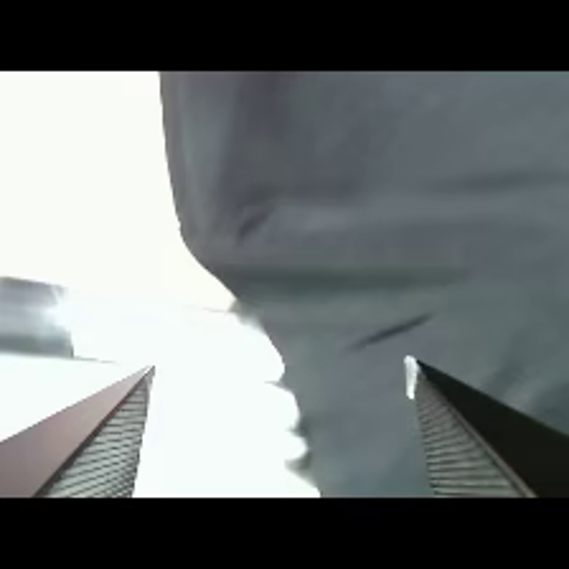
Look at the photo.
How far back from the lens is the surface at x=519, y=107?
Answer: 8.6 inches.
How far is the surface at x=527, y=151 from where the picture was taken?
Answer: 9.1 inches.
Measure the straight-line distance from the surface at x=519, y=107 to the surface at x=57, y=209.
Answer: 6.5 inches.
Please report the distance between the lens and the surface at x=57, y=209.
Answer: 7.6 inches.
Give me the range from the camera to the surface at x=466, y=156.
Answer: 8.9 inches.
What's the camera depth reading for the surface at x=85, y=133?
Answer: 7.2 inches.
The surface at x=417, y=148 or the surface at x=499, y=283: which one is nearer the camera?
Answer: The surface at x=417, y=148.
